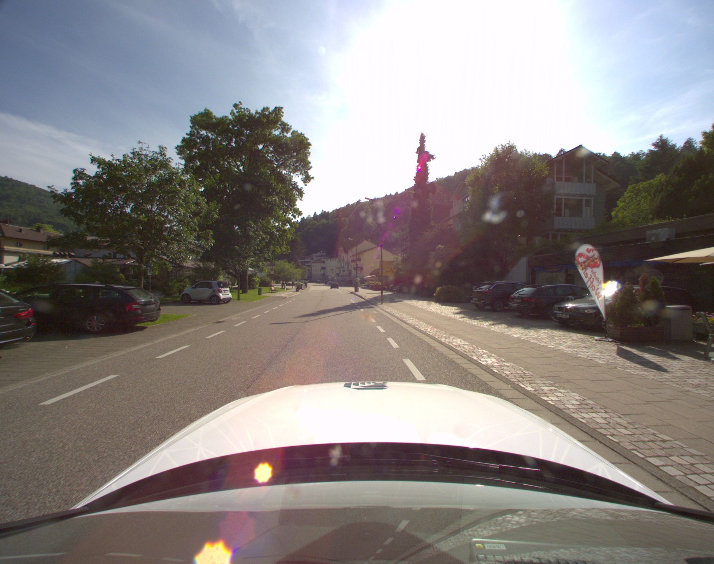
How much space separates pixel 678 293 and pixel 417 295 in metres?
18.2

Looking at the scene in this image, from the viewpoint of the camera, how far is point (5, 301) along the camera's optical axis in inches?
209

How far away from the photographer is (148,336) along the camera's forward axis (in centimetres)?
793

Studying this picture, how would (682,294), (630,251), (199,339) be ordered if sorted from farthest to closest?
(630,251) > (682,294) > (199,339)

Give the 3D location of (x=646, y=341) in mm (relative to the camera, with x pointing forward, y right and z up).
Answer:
(6764, 7203, -1523)

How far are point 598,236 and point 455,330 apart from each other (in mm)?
14311

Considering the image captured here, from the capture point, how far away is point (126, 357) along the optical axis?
5726 mm

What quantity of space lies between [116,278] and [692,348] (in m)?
25.2

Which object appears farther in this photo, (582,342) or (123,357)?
(582,342)

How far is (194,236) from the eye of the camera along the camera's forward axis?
1066cm

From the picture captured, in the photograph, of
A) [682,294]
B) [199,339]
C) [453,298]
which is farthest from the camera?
[453,298]

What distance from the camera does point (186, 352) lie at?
6.09 meters

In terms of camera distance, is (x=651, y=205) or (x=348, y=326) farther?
(x=651, y=205)

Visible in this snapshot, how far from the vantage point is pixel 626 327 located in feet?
22.3

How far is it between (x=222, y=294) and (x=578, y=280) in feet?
72.0

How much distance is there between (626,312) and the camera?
22.2 feet

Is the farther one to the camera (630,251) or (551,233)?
(551,233)

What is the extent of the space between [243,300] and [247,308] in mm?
6664

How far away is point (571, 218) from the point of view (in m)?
24.7

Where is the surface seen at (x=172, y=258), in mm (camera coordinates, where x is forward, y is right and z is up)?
(10417, -7409, 847)

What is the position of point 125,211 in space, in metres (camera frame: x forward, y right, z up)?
(9.58, -8.49, 2.45)

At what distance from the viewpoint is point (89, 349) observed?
20.6ft

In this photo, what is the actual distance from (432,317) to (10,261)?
70860 millimetres
